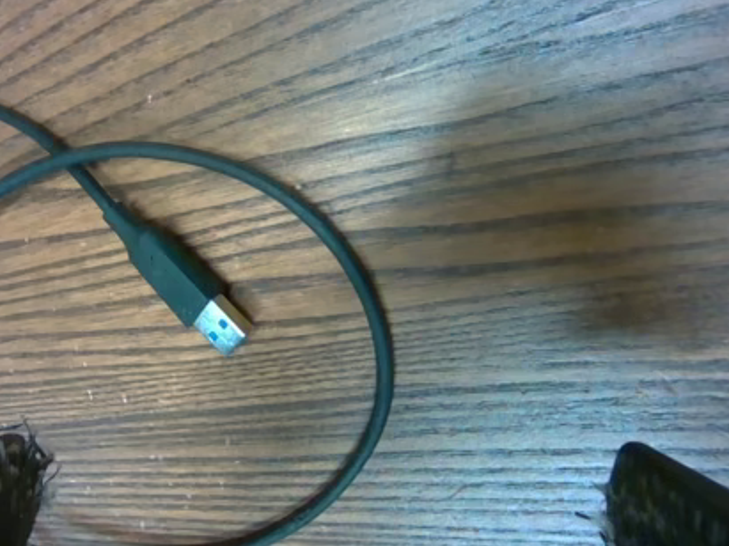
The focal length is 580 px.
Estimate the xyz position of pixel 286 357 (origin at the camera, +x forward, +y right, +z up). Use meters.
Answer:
(0.150, -0.021, -0.022)

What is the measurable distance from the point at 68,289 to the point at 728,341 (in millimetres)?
168

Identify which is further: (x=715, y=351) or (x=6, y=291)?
(x=6, y=291)

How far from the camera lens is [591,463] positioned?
0.440 feet

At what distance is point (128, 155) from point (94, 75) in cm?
2.4

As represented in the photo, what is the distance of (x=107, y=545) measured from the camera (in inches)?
7.27

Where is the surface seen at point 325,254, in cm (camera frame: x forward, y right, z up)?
(14.1, -1.0, 0.5)

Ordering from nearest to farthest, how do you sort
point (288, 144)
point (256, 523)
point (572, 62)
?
point (572, 62) → point (288, 144) → point (256, 523)

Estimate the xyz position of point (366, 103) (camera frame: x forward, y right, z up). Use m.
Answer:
(0.130, 0.000, 0.038)

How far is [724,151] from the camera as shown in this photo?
11.3 centimetres

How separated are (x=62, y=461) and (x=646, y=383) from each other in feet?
0.565

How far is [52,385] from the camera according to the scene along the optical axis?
0.578 feet

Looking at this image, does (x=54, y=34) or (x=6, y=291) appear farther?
(x=6, y=291)

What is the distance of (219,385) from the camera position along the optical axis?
158 mm

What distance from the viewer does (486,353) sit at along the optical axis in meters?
0.135

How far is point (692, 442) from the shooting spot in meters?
0.127

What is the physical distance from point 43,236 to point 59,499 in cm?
8.9

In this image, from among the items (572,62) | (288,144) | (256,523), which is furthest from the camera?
(256,523)

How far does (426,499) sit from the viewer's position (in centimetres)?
14.8

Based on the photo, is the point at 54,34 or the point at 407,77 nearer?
the point at 407,77

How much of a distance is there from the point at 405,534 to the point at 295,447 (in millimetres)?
36

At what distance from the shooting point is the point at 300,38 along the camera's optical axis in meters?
0.131

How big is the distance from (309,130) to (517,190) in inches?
1.94
